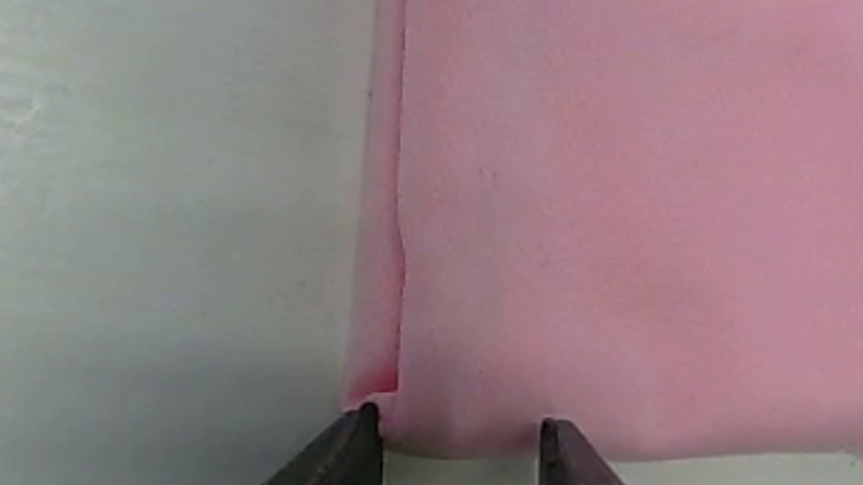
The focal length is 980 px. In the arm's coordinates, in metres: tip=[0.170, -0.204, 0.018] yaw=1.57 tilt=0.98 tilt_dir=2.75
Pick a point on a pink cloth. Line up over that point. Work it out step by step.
Pink cloth: at (839, 68)
Going straight down, the gripper lands at: (437, 430)
Offset right in the picture: about 0.083 m
Offset up in the picture: about 0.067 m
Picture right, in the arm's axes = (cos(yaw), sin(yaw)) = (cos(1.57), sin(1.57)) = (0.001, 1.000)
Picture up, in the arm's axes = (-sin(yaw), cos(yaw)) = (-1.000, 0.001)
Move = offset right * picture right + offset up * picture up = 0.083 * (0.001, 1.000) + 0.067 * (-1.000, 0.001) = (-0.067, 0.083) m
Goal = tip + move = (0.170, -0.204) + (-0.067, 0.083) = (0.103, -0.121) m
Distance to move = sqrt((-0.067)^2 + 0.083^2) = 0.107 m
Lined up already (within 0.02 m)? 0.107 >= 0.02, so no
